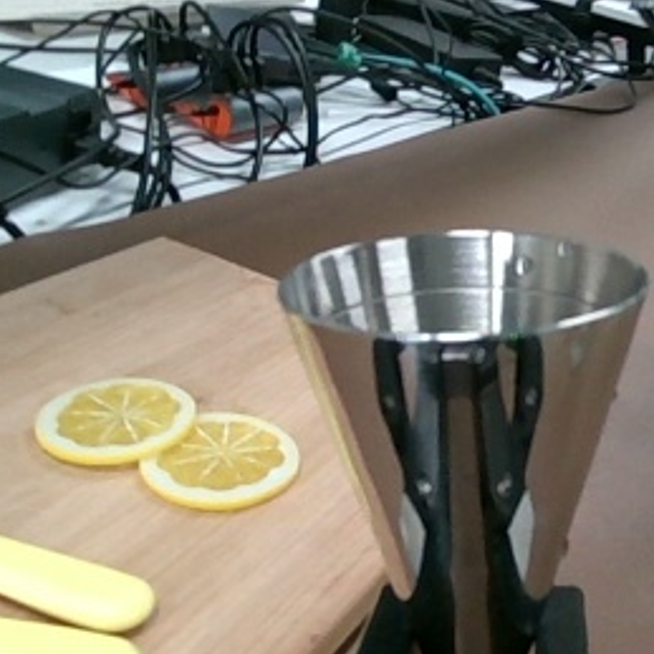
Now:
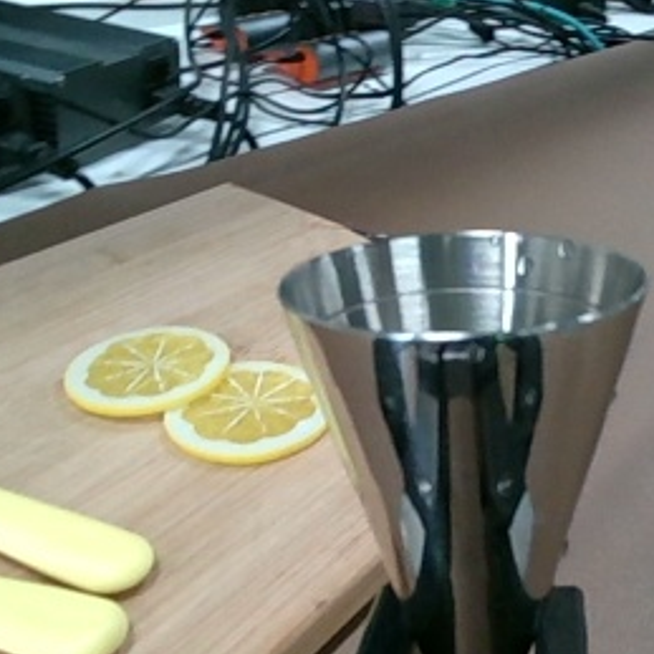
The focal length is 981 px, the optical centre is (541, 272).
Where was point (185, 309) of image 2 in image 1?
[141, 361]
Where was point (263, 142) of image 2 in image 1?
[185, 195]
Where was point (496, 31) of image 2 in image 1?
[398, 92]
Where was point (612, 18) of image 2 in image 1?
[506, 84]
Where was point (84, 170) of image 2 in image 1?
[11, 218]
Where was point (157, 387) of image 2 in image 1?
[130, 437]
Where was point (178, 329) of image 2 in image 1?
[138, 380]
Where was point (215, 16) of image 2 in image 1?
[125, 65]
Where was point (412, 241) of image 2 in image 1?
moved
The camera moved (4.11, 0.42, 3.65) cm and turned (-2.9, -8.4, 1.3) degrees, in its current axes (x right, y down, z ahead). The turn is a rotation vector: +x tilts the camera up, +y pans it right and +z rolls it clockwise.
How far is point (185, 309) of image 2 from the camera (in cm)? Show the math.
In image 1: (141, 361)
Lens distortion: small
Without the rotation = (141, 361) rotated by (2.9, 8.4, -1.3) degrees = (303, 315)
Parallax in x = 303 - 185 = 118 px
Pixels from centre = 303 - 541 = -238 px
Depth = (focal length * move right - pixels from centre * move ahead) / parallax = (981 * 4.11 - (-238) * 3.65) / 118 = (4031.91 - (-868.7)) / 118 = 4900.61 / 118 = 41.5 cm
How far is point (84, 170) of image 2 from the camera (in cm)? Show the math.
In image 1: (11, 218)
Lens distortion: small
Without the rotation = (11, 218) rotated by (2.9, 8.4, -1.3) degrees = (181, 183)
Parallax in x = 181 - 84 = 97 px
Pixels from centre = 181 - 541 = -360 px
Depth = (focal length * move right - pixels from centre * move ahead) / parallax = (981 * 4.11 - (-360) * 3.65) / 97 = (4031.91 - (-1314)) / 97 = 5345.91 / 97 = 55.1 cm
